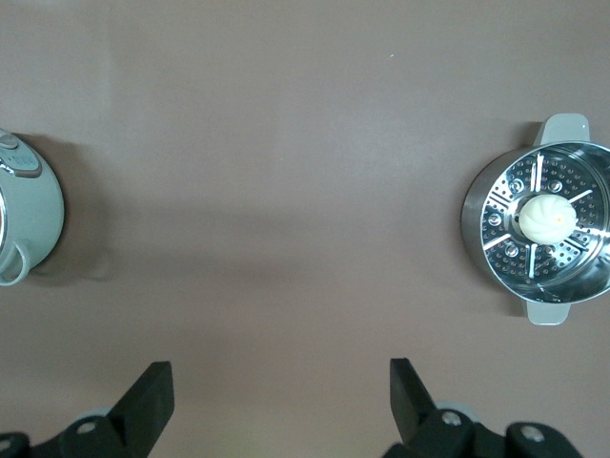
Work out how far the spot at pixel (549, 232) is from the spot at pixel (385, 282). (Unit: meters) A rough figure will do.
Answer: ~0.26 meters.
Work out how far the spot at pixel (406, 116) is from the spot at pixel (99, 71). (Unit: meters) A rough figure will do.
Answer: ~0.50 meters.
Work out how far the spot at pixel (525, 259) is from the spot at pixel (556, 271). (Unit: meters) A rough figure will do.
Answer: ~0.06 meters.
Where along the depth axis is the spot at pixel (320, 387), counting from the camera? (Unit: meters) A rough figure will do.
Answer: ~0.67 meters.
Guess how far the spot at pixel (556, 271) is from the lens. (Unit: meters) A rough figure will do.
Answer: ~0.61 meters.
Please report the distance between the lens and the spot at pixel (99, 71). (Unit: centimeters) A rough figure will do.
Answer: ~60 centimeters.
